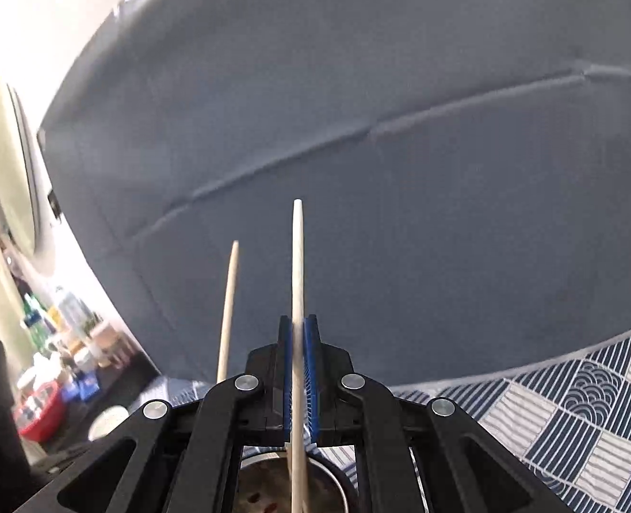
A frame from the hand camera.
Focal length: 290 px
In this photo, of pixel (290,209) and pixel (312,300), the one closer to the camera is pixel (290,209).
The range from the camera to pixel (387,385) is 36 centimetres.
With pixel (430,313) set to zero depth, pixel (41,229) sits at 21 centimetres.
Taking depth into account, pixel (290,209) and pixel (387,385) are 26 centimetres apart.
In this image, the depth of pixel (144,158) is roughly 30 centimetres.
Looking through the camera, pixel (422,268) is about 26 centimetres away.
